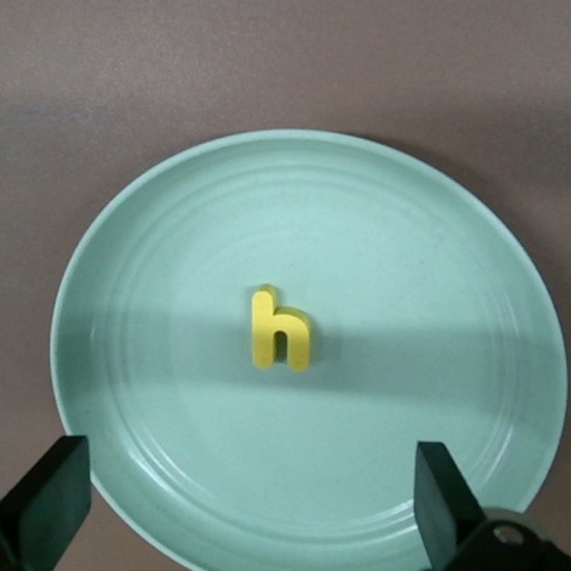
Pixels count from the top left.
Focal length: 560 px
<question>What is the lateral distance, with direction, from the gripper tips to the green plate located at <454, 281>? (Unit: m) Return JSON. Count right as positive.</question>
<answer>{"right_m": 0.07}</answer>
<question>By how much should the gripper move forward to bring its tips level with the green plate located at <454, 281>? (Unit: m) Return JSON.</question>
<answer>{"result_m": 0.05}</answer>
